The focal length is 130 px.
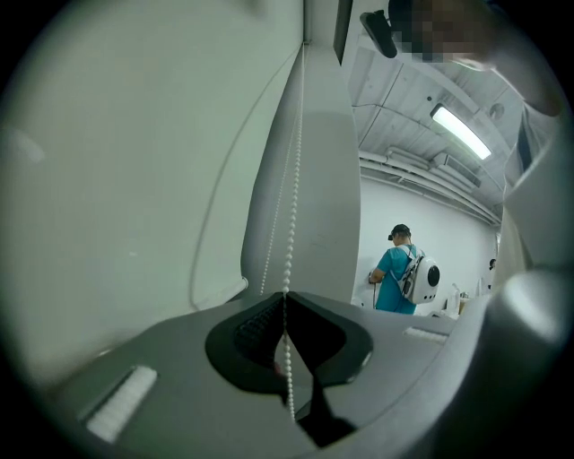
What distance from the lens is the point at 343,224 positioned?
0.237 meters

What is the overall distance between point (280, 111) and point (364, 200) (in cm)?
205.4

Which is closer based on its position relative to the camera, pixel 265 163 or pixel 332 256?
pixel 332 256

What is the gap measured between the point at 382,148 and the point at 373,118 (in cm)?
57.0

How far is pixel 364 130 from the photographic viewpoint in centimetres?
143.9

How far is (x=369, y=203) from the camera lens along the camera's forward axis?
1.918 m

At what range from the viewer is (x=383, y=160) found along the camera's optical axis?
4.801 feet

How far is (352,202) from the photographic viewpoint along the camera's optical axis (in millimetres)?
243

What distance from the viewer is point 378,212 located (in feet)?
6.218

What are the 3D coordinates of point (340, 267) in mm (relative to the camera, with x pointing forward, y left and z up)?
(224, -96, -70)

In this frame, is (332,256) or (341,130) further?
(341,130)

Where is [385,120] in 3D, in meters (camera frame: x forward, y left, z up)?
(1.186, -1.236, 1.337)

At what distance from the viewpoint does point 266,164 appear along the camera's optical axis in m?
0.272

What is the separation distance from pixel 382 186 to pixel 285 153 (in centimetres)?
240.0

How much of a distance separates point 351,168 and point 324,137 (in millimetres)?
102

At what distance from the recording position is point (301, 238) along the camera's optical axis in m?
0.239

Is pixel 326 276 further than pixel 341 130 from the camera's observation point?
No
